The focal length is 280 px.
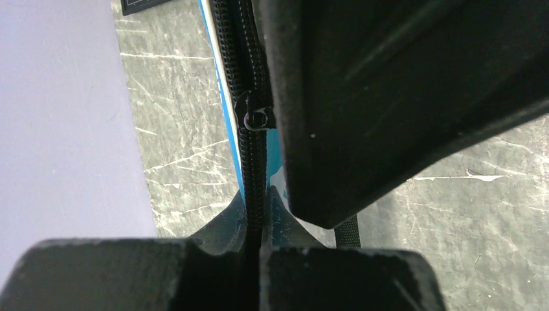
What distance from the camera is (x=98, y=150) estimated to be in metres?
0.52

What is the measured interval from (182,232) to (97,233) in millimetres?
151

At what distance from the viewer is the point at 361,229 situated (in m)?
0.40

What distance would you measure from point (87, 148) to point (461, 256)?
60.8 centimetres

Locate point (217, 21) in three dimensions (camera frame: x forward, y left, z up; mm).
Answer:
(79, 16, 39)

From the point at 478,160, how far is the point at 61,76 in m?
0.63

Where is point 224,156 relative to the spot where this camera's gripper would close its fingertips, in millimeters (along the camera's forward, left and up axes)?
(335, 78, 19)

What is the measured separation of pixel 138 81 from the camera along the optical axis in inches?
21.61

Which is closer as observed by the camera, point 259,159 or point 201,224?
point 259,159

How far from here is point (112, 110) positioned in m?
0.55

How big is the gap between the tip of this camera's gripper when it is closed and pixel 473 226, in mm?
312

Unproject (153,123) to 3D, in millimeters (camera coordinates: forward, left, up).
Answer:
(551, 239, 67)

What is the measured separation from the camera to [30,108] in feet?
1.42

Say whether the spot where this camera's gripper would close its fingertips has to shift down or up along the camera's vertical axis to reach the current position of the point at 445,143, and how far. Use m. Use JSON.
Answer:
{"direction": "up", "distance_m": 0.020}

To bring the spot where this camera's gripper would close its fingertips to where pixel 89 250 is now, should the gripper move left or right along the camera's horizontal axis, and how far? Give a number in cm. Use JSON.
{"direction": "left", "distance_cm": 1.6}

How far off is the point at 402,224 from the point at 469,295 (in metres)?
0.12

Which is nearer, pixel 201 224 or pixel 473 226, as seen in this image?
pixel 473 226

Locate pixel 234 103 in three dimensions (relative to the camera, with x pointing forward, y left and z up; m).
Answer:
(0.085, 0.012, 0.016)

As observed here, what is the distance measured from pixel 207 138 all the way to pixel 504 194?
42.6 centimetres

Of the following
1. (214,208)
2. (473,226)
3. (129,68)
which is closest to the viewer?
(473,226)

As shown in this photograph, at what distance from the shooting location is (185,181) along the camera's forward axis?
53.9 centimetres

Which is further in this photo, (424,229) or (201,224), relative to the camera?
(201,224)

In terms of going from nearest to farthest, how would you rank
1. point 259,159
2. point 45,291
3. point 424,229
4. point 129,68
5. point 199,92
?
point 45,291 < point 259,159 < point 424,229 < point 199,92 < point 129,68

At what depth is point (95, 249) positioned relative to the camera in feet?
0.11

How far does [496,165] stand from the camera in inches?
12.22

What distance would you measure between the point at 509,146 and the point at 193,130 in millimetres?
453

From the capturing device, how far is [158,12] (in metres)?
0.49
